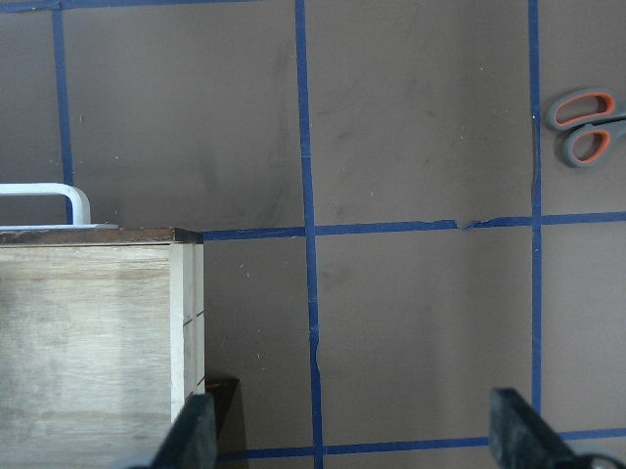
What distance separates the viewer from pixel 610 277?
1.591 ft

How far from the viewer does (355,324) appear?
0.48m

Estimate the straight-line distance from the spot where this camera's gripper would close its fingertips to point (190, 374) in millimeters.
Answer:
196

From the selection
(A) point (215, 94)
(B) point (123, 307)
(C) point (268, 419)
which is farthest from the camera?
(C) point (268, 419)

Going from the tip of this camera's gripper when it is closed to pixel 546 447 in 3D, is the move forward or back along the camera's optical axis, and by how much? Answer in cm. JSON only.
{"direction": "back", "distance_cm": 5.1}

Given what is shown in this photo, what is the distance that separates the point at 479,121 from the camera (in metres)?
0.47

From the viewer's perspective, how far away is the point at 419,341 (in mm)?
486

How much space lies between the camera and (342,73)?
1.511 ft

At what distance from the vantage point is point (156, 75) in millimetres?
457

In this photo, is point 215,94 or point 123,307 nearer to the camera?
point 123,307

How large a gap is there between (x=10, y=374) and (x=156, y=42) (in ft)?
1.08

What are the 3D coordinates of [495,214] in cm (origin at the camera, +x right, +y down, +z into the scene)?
(19.0, -2.3, 47.6)

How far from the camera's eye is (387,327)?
48.4 cm

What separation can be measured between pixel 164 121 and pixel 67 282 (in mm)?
190

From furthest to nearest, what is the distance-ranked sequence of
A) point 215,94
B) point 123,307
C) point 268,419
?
point 268,419
point 215,94
point 123,307

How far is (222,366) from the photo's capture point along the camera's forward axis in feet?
1.59

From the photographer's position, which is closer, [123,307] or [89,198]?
[123,307]

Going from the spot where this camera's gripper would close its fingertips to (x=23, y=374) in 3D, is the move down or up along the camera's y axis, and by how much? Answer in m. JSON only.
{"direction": "down", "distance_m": 0.051}

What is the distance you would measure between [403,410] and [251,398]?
0.540 feet

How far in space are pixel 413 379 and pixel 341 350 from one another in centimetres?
8.4

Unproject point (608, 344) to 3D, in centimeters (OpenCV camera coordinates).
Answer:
(32.0, 11.8, 49.1)

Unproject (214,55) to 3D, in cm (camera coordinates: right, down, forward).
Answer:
(-10.0, -18.2, 45.6)

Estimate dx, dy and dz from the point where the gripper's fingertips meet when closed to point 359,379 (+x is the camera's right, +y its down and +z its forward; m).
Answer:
(0.036, 0.097, 0.328)

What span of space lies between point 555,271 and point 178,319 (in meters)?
0.39

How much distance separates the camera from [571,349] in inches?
19.32

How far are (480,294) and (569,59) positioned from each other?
0.26 m
